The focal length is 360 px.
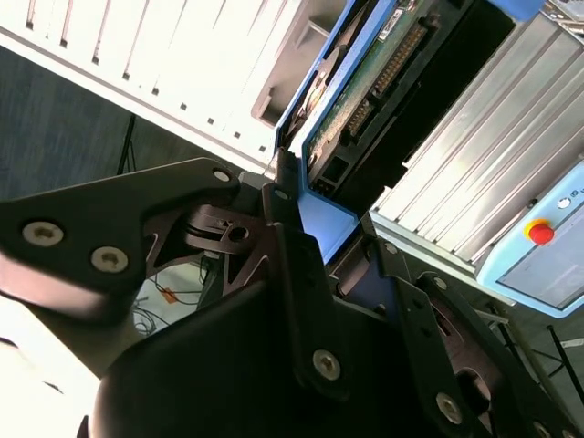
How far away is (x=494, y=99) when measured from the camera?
1.537ft

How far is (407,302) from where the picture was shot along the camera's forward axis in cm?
9.5

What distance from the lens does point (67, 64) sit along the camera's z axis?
45.8 cm

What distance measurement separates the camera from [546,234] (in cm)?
50.4

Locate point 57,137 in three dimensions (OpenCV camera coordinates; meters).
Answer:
(-0.896, -0.306, 1.375)

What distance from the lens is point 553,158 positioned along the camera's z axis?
50.9cm

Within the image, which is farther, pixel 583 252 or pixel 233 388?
pixel 583 252

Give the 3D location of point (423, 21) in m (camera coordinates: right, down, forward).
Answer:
(0.040, -0.059, 0.107)

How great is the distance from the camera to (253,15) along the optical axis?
425mm

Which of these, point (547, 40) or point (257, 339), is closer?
point (257, 339)

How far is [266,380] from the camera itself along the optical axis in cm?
6.5

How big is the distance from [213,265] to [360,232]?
127.3cm

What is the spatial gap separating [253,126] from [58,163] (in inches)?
50.76

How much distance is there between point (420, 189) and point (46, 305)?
53.5cm

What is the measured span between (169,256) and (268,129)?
0.42 metres

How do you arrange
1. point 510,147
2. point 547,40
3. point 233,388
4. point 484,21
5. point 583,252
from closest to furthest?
point 233,388 → point 484,21 → point 547,40 → point 510,147 → point 583,252

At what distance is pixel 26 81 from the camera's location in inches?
49.99

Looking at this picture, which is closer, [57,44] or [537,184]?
[57,44]

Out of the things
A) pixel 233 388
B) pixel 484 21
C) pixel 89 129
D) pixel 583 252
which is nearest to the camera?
pixel 233 388

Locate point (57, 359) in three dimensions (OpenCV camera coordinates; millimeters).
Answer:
(-42, 26, 65)

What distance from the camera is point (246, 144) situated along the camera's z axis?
51.1 centimetres

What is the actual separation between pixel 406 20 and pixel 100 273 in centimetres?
11.1

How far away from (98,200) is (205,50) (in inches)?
16.74
